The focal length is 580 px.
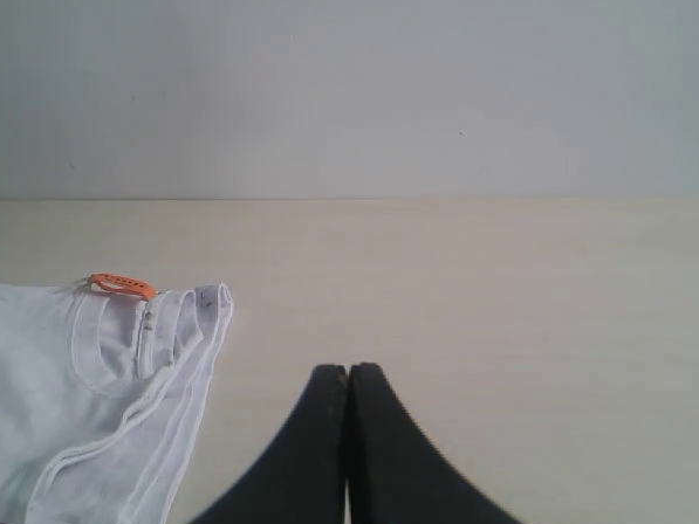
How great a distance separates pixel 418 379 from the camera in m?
0.414

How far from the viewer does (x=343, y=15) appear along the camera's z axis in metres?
0.555

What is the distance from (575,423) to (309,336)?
200 mm

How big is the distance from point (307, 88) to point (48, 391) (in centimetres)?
37.5

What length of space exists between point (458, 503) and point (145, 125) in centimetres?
64.4

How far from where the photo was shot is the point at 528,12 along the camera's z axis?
0.546 metres

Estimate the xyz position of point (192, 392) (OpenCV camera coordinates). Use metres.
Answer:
(-0.110, 0.091, 0.408)

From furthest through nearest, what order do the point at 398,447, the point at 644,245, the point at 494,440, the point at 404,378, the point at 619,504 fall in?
the point at 644,245 > the point at 404,378 > the point at 494,440 > the point at 619,504 > the point at 398,447

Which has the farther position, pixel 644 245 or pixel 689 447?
pixel 644 245

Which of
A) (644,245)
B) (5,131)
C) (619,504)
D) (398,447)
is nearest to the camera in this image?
(398,447)

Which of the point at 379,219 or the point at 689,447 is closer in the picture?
the point at 689,447

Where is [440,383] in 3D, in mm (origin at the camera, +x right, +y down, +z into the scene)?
(64, 85, 411)

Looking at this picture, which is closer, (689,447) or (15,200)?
(689,447)

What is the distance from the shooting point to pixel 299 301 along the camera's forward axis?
0.501 metres

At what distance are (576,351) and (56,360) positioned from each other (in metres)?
0.391

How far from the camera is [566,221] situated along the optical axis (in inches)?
24.66

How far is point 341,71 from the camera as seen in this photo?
1.941 ft

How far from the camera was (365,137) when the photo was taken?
0.638m

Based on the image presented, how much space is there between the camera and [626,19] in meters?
0.546

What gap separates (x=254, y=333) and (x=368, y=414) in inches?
14.93

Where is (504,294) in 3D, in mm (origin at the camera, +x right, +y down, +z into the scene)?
(135, 28, 507)

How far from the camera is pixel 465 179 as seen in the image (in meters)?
0.665

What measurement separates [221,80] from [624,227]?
0.451 metres
